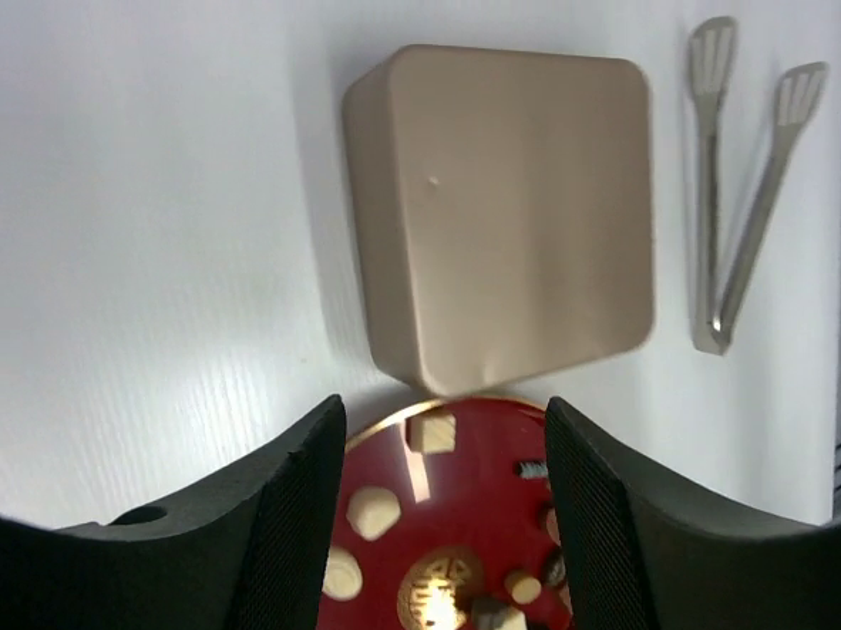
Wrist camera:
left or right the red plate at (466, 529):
Right.
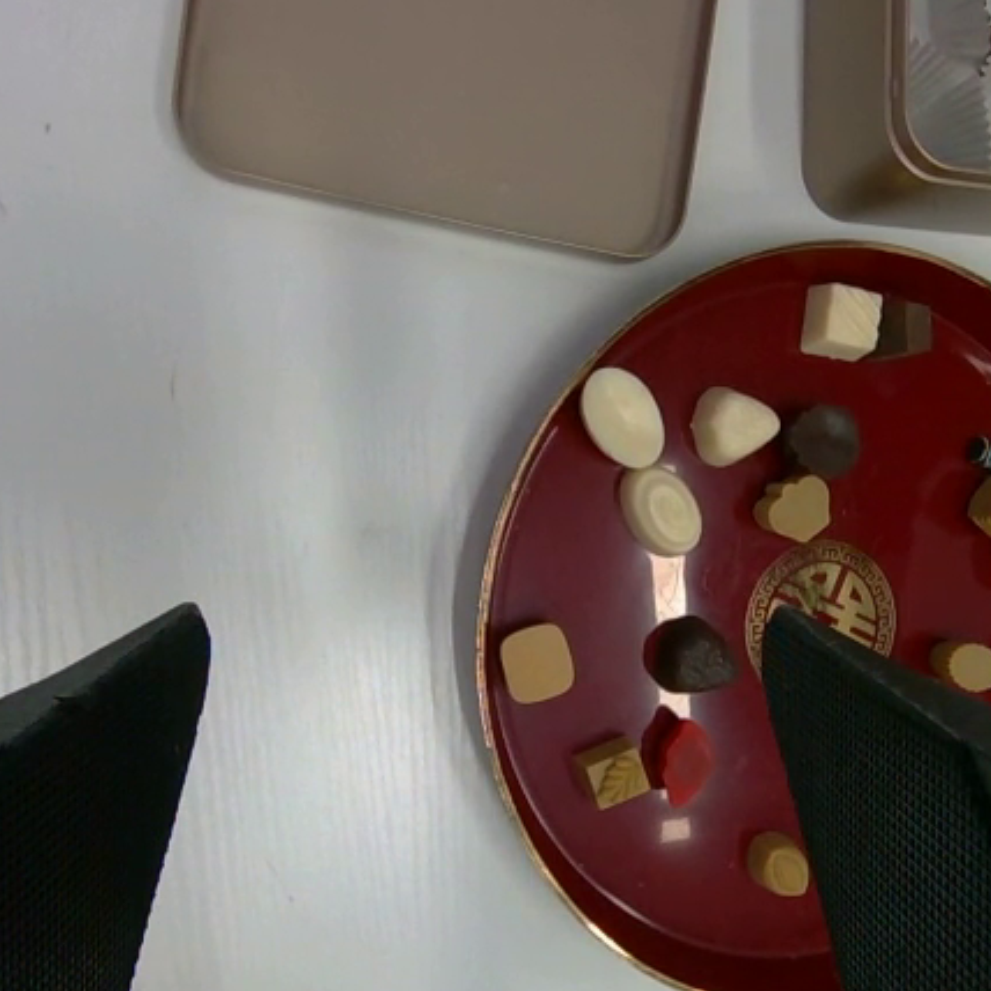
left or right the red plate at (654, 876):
Right.
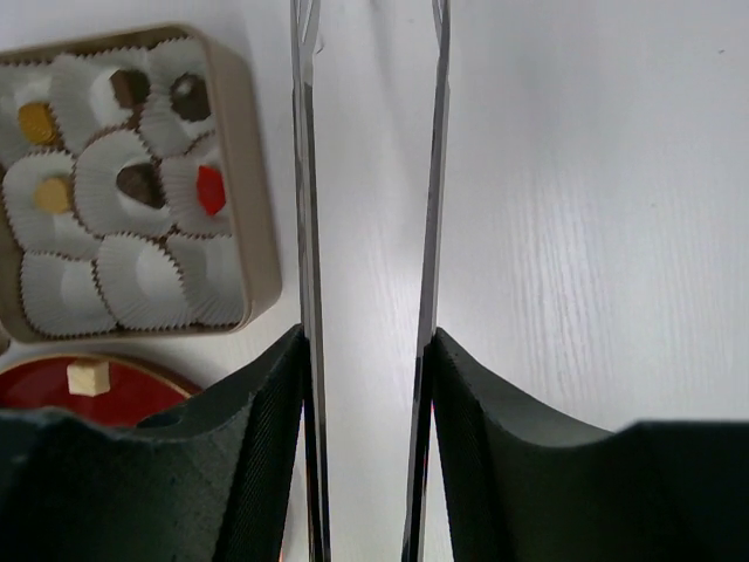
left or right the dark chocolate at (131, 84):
Left.
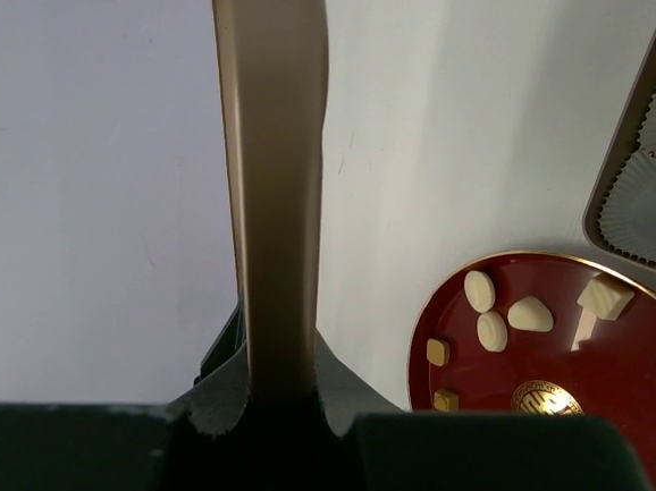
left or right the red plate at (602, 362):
Right.
